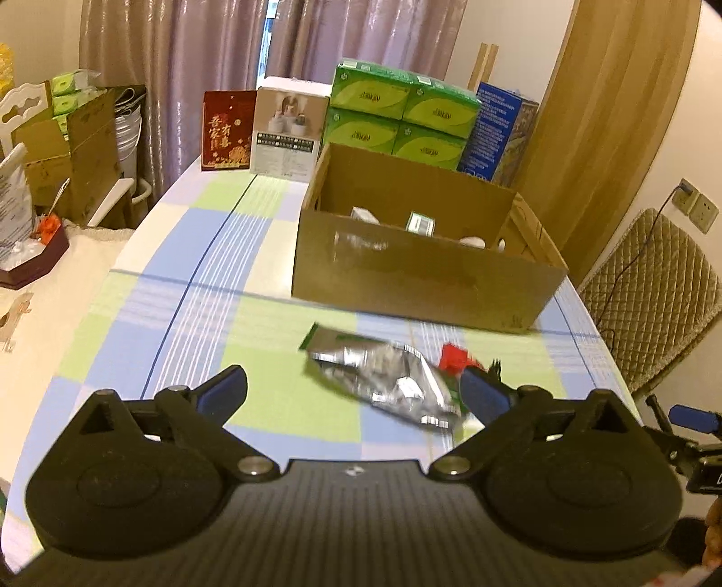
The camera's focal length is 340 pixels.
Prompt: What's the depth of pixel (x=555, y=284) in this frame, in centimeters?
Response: 38.2 cm

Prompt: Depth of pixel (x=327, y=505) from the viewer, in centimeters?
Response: 4.9 cm

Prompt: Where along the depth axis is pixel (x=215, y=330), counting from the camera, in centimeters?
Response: 35.8 cm

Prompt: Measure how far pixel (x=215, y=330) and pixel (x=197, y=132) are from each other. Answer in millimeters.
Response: 1457 mm

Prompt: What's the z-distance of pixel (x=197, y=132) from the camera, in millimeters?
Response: 1407 mm

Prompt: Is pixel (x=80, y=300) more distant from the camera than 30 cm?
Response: yes

